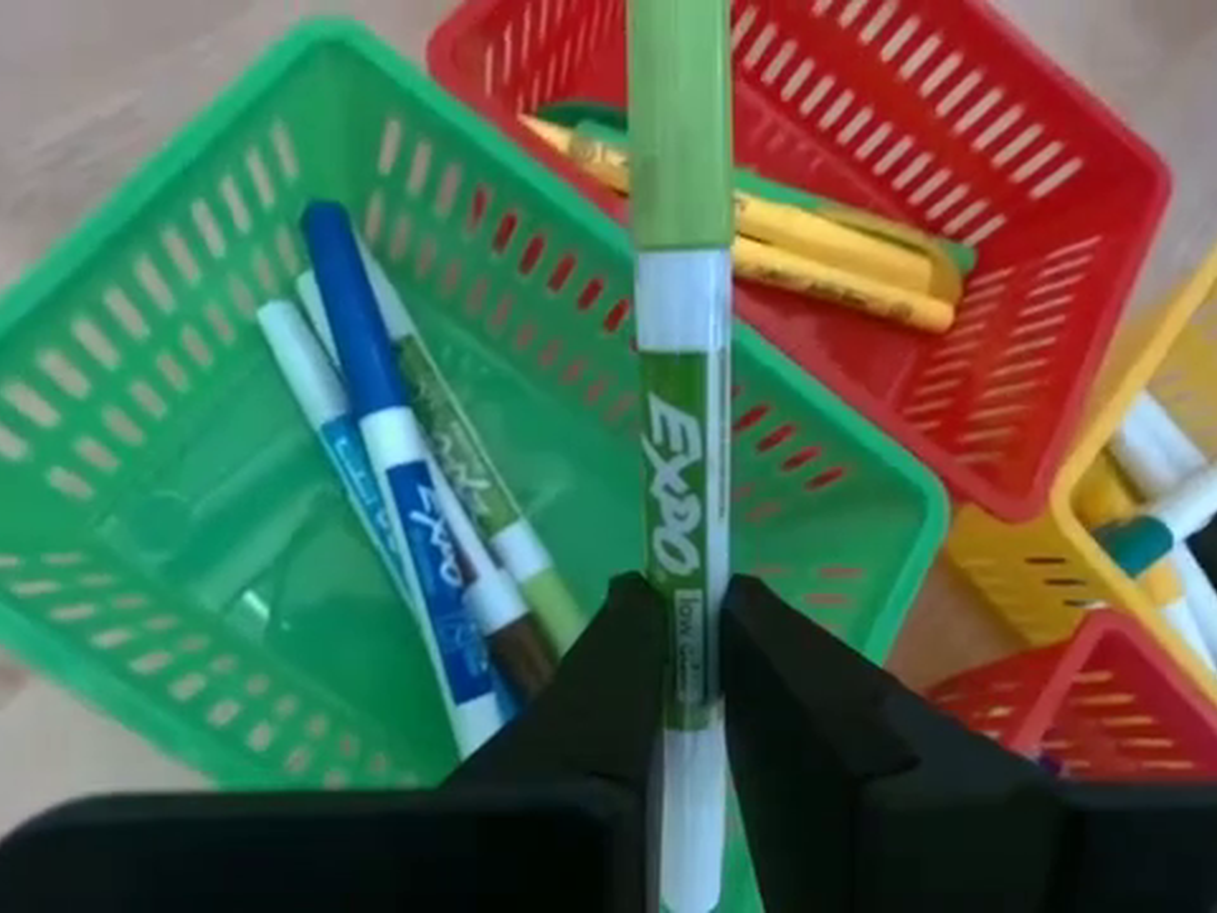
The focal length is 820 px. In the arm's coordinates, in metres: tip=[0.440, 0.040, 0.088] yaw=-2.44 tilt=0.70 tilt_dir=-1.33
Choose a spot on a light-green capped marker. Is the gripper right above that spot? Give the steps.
Light-green capped marker: at (678, 381)
Where the gripper would land: (545, 635)
Offset right in the picture ≈ -0.012 m, after correcting for the viewing angle (in raw pixels, the point is right of the landing spot)
Offset up in the picture ≈ 0.022 m
Picture right, in the arm's axes = (cos(yaw), sin(yaw)) = (cos(-2.44), sin(-2.44)) = (-0.764, -0.645)
Picture up, in the arm's axes = (-sin(yaw), cos(yaw)) = (0.645, -0.764)
Move = offset right × picture right + offset up × picture up = -0.012 × (-0.764, -0.645) + 0.022 × (0.645, -0.764) = (0.023, -0.009) m
Target = tip + move = (0.440, 0.040) + (0.023, -0.009) = (0.463, 0.031) m
Distance to move = √(0.023² + (-0.009)²) = 0.025 m
Lined up (within 0.02 m)? 0.025 ≥ 0.02, so no
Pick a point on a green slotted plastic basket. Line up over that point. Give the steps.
Green slotted plastic basket: at (29, 417)
Where the gripper would land: (545, 635)
Offset right in the picture ≈ -0.091 m
Offset up in the picture ≈ 0.031 m
Picture right, in the arm's axes = (cos(yaw), sin(yaw)) = (cos(-2.44), sin(-2.44)) = (-0.764, -0.645)
Picture up, in the arm's axes = (-sin(yaw), cos(yaw)) = (0.645, -0.764)
Move = offset right × picture right + offset up × picture up = -0.091 × (-0.764, -0.645) + 0.031 × (0.645, -0.764) = (0.090, 0.035) m
Target = tip + move = (0.440, 0.040) + (0.090, 0.035) = (0.530, 0.075) m
Distance to move = √(0.090² + 0.035²) = 0.097 m
Lined up to begin with (within 0.02 m)? 0.097 ≥ 0.02, so no
